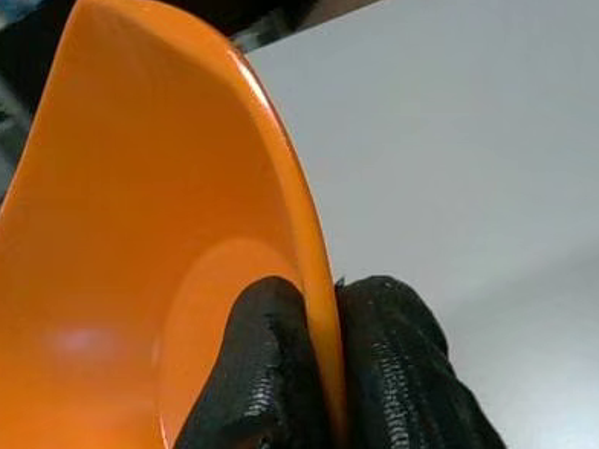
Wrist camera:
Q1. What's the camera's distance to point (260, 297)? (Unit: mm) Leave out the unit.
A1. 80

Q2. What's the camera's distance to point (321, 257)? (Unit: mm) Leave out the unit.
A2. 81

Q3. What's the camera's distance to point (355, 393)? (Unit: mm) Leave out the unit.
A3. 70

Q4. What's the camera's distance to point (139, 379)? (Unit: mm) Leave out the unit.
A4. 207

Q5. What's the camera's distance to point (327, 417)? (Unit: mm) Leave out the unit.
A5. 69

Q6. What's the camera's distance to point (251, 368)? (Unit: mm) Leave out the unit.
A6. 67

